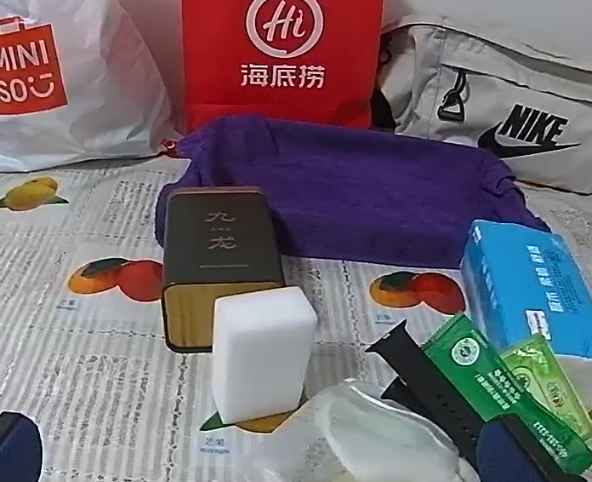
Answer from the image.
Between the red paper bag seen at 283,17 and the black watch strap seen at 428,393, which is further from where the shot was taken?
The red paper bag.

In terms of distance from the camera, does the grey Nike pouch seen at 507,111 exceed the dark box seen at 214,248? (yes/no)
Yes.

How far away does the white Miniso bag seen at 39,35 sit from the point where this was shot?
43.3 centimeters.

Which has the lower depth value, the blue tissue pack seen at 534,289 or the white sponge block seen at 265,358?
The white sponge block.

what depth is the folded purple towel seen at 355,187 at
55.9 centimeters.

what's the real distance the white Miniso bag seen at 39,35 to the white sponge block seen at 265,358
38.1 centimeters.

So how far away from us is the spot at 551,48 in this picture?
59.8 centimeters.

